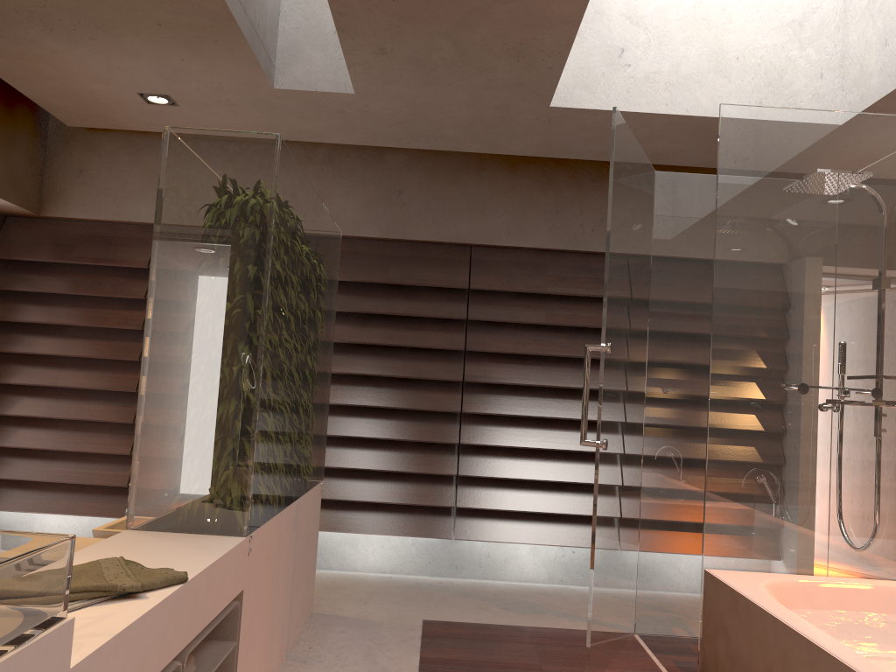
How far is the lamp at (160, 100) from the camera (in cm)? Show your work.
Endpoints: (139, 93), (177, 104)
Real span ~ 20.7 cm
Apparent span = sqrt((177 - 139)**2 + (104 - 93)**2) = 40 px
Focal length ~ 780 px
Depth = focal length * real span / apparent span = 780 * 20.7 / 40 = 403.6 cm
